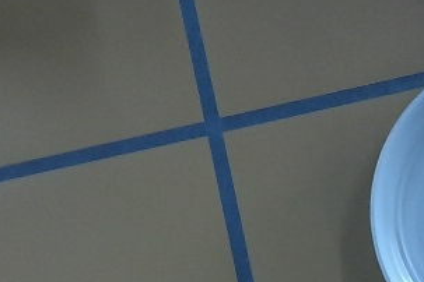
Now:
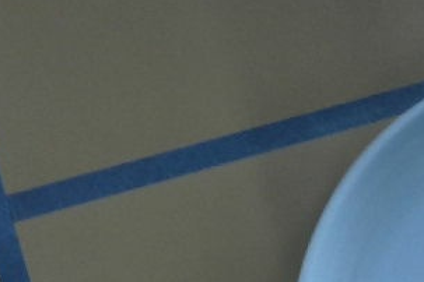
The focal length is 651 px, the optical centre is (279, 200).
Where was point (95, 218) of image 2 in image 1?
[267, 133]
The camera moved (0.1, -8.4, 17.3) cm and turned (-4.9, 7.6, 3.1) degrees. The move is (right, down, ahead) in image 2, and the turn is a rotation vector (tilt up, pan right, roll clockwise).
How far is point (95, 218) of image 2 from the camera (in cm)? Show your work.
Match in image 1: (267, 133)
Lens distortion: small
Corrected for the turn = (267, 133) rotated by (4.9, -7.6, -3.1) degrees = (174, 78)
Parallax in y = 78 - 218 = -140 px
Pixels from centre = 78 - 200 = -122 px
Depth = (focal length * move down - pixels from centre * move ahead) / parallax = (651 * (-8.4) - (-122) * 17.3) / (-140) = (-5468.4 - (-2110.6)) / (-140) = -3357.8 / (-140) = 24.0 cm
